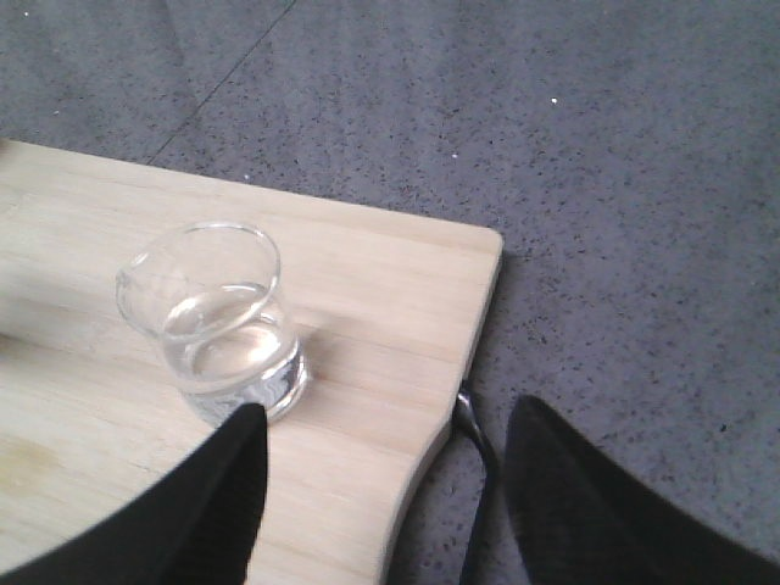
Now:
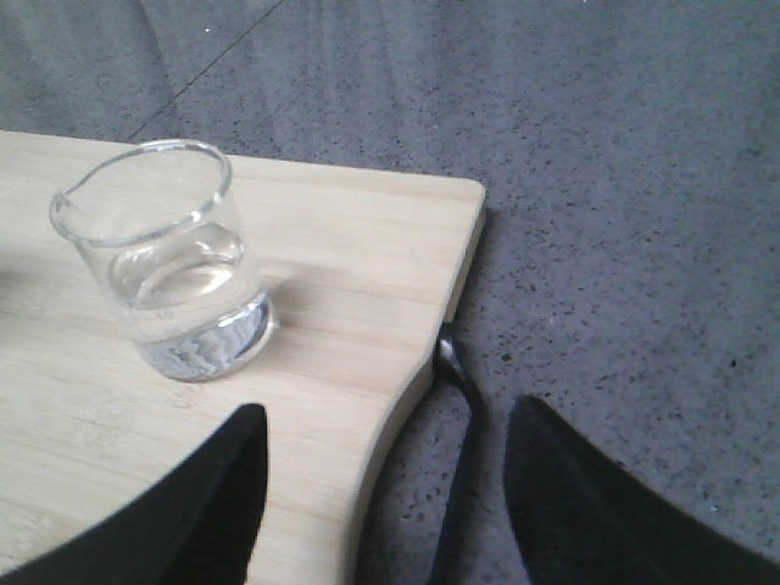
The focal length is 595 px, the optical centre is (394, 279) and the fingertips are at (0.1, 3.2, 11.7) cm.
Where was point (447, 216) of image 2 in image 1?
[467, 268]
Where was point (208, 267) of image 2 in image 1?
[253, 326]
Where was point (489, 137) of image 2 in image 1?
[506, 171]
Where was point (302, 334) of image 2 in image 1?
[333, 388]
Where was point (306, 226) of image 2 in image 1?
[334, 271]
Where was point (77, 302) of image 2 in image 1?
[124, 343]
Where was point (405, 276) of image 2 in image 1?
[427, 331]
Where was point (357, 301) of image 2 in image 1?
[383, 356]
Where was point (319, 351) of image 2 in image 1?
[349, 406]
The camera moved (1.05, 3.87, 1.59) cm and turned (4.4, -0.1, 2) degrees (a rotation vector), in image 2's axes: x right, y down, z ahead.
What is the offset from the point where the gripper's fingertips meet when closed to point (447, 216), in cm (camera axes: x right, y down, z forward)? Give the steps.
Match in image 1: (467, 268)
Lens distortion: small
With the camera's turn undone = (467, 268) rotated by (-4.4, 0.1, -2) degrees = (469, 311)
Parallax in y = 311 - 216 = 95 px
Pixels from centre = 311 - 279 = 32 px
Depth = (focal length * move down - pixels from centre * move ahead) / parallax = (595 * 3.87 - 32 * 1.59) / 95 = (2302.65 - 50.88) / 95 = 2251.77 / 95 = 23.7 cm
Right of the camera = (x - centre x) * depth / focal length = (447 - 394) * 23.7 / 595 = 2.1 cm
Down from the camera = (y - centre y) * depth / focal length = (216 - 279) * 23.7 / 595 = -2.5 cm
From the fingertips = (right, down, depth) - fingertips = (2.1, -2.5, 23.7) - (0.1, 3.2, 11.7) = (2.0, -5.7, 12.0) cm
Would the fingertips close on that exact spot? no
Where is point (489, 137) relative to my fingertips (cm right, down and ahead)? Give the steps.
Match in image 1: (506, 171)
Lens distortion: small
With the camera's turn undone = (506, 171) rotated by (-4.4, 0.1, -2) degrees = (503, 214)
Parallax in y = 214 - 137 = 77 px
Pixels from centre = 214 - 279 = -65 px
Depth = (focal length * move down - pixels from centre * move ahead) / parallax = (595 * 3.87 - (-65) * 1.59) / 77 = (2302.65 - (-103.35)) / 77 = 2406 / 77 = 31.2 cm
Right of the camera = (x - centre x) * depth / focal length = (489 - 394) * 31.2 / 595 = 5.0 cm
Down from the camera = (y - centre y) * depth / focal length = (137 - 279) * 31.2 / 595 = -7.4 cm
From the fingertips = (right, down, depth) - fingertips = (5.0, -7.4, 31.2) - (0.1, 3.2, 11.7) = (4.9, -10.6, 19.5) cm
Would the fingertips close on that exact spot? no
